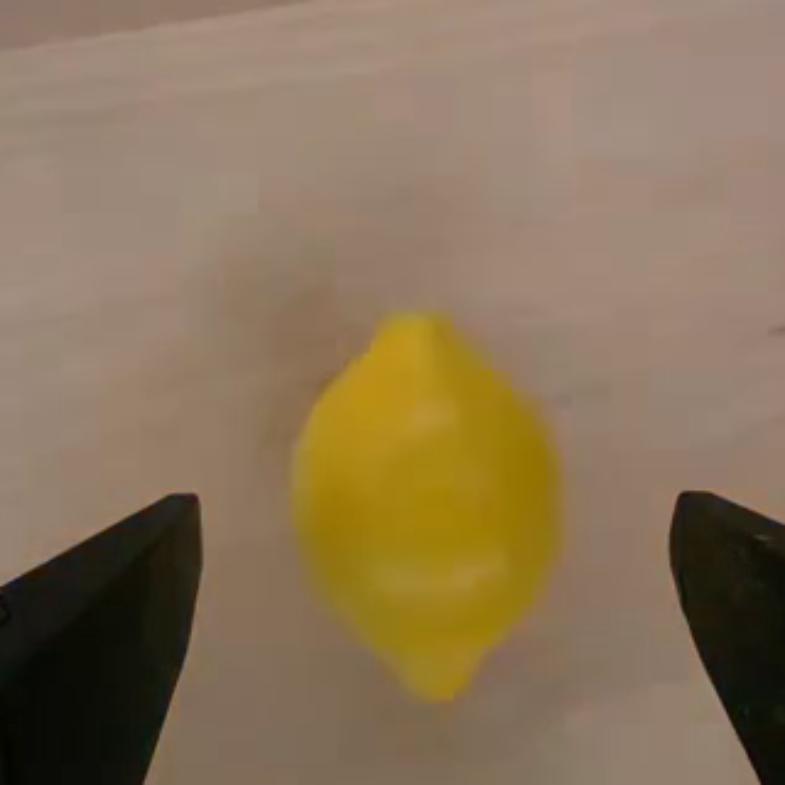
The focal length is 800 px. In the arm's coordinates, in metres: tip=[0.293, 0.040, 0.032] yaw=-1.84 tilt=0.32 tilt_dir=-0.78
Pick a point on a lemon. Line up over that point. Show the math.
Lemon: pixel (430, 501)
Spot straight below the gripper: (404, 514)
Gap right in the image ≈ 0.004 m
Gap up in the image ≈ 0.002 m
Image right, in the arm's axes = (cos(yaw), sin(yaw)) = (cos(-1.84), sin(-1.84)) = (-0.266, -0.964)
Image up, in the arm's axes = (-sin(yaw), cos(yaw)) = (0.964, -0.266)
Move = gap right × image right + gap up × image up = 0.004 × (-0.266, -0.964) + 0.002 × (0.964, -0.266) = (0.001, -0.004) m
Goal = tip + move = (0.293, 0.040) + (0.001, -0.004) = (0.294, 0.036) m
Length of the move = √(0.001² + (-0.004)²) = 0.004 m
Lined up already (within 0.02 m)? 0.004 < 0.02, so yes
